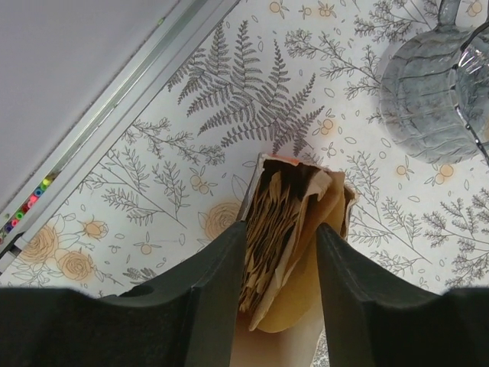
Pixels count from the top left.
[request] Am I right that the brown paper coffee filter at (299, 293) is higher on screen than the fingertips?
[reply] no
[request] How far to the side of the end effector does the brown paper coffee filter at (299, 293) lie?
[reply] 0.4 inches right
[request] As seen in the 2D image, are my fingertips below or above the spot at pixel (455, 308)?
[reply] above
